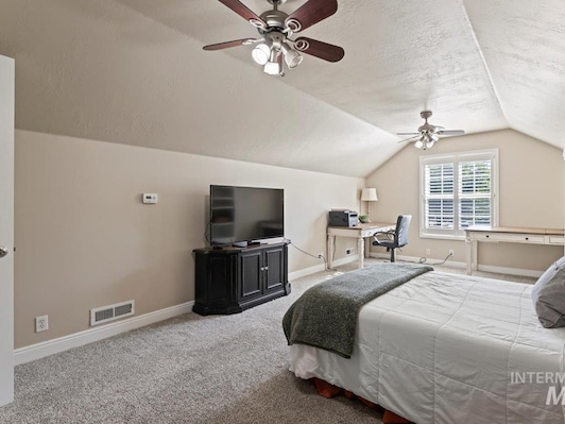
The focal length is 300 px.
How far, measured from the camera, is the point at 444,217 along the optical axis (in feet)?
18.5

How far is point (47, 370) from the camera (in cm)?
240

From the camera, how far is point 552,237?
3734 millimetres

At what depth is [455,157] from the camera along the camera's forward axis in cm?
546

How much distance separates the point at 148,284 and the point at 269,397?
1914 mm

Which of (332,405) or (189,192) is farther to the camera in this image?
(189,192)

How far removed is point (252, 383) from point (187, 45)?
2.57m

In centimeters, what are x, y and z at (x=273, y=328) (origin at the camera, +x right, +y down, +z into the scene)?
(-8, 116, 303)

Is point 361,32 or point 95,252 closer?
point 361,32

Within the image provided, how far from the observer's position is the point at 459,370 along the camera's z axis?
1405 millimetres

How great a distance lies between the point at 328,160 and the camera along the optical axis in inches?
206

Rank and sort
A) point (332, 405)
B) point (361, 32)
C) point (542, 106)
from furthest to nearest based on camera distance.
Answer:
point (542, 106), point (361, 32), point (332, 405)

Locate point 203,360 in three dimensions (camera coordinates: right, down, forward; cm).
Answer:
(-61, 117, 245)

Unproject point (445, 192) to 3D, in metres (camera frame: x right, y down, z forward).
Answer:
(3.13, -0.37, 5.61)

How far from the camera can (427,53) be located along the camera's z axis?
247 cm

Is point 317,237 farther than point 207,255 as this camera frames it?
Yes

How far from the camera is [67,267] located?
2763mm

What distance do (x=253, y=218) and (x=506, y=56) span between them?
3.01 m

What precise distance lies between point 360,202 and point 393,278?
178 inches

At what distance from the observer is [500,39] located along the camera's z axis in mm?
2067

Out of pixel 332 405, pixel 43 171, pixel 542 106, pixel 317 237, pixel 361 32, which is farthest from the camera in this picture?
pixel 317 237

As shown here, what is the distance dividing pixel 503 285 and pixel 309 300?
4.87ft

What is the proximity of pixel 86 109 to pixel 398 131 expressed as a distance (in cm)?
434
